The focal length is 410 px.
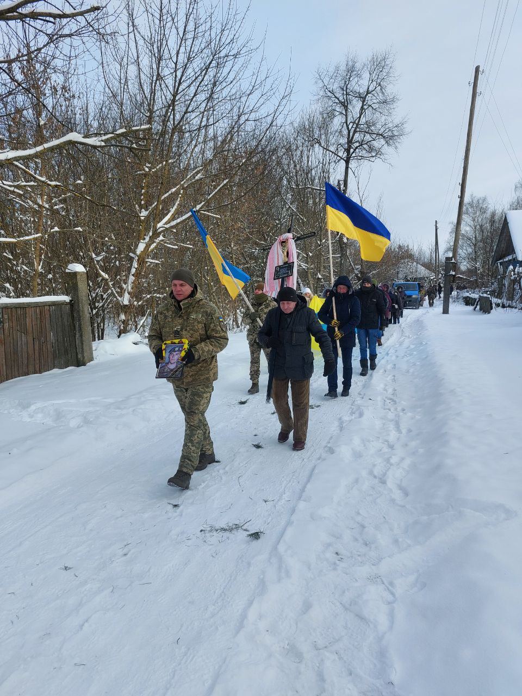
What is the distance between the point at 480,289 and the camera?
1362 inches

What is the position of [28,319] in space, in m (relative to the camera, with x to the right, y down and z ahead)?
(-4.47, -0.54, 7.88)

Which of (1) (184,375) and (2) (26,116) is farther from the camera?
(2) (26,116)

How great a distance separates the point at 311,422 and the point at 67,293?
617 centimetres

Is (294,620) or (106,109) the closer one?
(294,620)

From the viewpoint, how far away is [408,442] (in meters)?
4.58

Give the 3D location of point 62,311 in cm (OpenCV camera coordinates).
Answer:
(-408, -76, 843)

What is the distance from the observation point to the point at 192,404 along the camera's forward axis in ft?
12.5

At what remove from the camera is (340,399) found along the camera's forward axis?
6543 mm

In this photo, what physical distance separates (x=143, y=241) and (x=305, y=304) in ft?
19.7

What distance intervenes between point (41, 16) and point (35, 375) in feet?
19.0

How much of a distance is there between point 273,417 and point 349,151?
1926cm

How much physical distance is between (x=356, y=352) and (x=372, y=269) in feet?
103

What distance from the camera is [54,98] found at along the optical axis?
7996 mm

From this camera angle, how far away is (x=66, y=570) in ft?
8.72

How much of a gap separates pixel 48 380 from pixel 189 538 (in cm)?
567

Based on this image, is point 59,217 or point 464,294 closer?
point 59,217

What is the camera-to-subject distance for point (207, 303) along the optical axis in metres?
3.87

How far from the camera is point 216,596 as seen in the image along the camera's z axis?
7.87ft

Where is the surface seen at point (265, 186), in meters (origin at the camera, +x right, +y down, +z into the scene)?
(0.14, -5.41, 13.73)

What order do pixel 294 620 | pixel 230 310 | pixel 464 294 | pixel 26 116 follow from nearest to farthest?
1. pixel 294 620
2. pixel 26 116
3. pixel 230 310
4. pixel 464 294

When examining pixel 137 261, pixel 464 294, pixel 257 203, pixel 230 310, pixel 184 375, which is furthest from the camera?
pixel 464 294

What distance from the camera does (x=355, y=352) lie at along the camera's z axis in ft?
35.4
